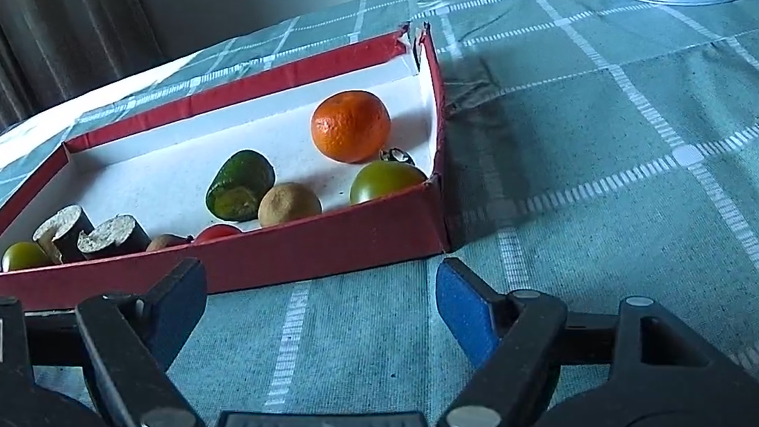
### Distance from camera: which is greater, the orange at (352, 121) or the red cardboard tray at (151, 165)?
the red cardboard tray

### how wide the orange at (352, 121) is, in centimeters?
4.2 centimeters

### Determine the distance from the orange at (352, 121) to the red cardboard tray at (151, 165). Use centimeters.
18.3 centimeters

